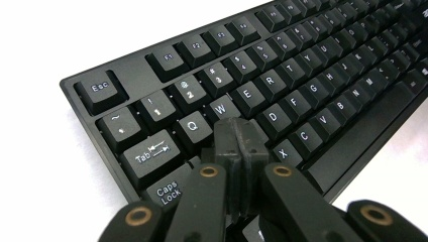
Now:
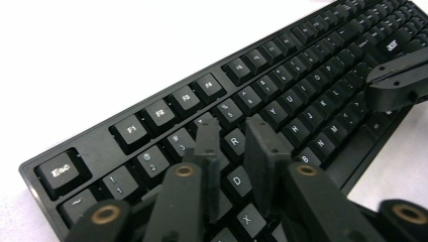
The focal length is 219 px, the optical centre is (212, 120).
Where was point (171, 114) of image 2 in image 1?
[207, 48]
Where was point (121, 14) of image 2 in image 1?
out of view
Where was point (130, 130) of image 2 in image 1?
[167, 58]
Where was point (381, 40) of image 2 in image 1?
[417, 6]
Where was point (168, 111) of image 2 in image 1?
[204, 45]
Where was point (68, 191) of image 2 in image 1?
[106, 108]
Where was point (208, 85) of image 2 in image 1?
[243, 26]
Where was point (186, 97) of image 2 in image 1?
[221, 35]
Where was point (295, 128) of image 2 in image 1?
[330, 75]
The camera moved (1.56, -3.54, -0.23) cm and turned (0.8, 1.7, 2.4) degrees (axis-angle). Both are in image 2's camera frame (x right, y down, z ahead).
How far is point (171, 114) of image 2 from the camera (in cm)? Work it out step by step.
Match in image 1: (207, 48)
Lens distortion: small
With the camera's turn undone = (207, 48) rotated by (-0.8, -1.7, -2.4) degrees = (198, 52)
Parallax in y = 52 - 114 = -62 px
Pixels from centre = 52 - 120 = -68 px
Depth = (focal length * move down - pixels from centre * move ahead) / parallax = (219 * (-3.54) - (-68) * (-0.23)) / (-62) = (-775.26 - 15.64) / (-62) = -790.9 / (-62) = 12.8 cm
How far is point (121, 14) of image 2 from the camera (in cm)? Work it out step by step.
Match in image 1: out of view, so can't triangulate
Depth by eye ≈ 17.8 cm
